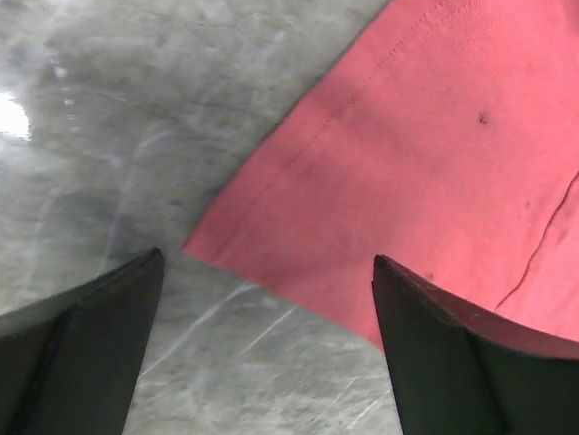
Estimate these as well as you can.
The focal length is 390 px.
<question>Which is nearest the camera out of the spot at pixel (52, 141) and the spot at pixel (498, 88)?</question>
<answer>the spot at pixel (52, 141)</answer>
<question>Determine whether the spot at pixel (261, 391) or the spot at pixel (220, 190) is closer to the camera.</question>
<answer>the spot at pixel (220, 190)</answer>
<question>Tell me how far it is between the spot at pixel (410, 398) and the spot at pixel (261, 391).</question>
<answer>116 millimetres</answer>
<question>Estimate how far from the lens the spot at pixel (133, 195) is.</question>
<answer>137 millimetres</answer>
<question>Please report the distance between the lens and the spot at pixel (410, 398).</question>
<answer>106 millimetres</answer>
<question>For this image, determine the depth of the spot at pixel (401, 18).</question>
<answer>143 millimetres</answer>
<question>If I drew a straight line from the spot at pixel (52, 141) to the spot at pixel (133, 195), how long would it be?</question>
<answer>30 millimetres</answer>
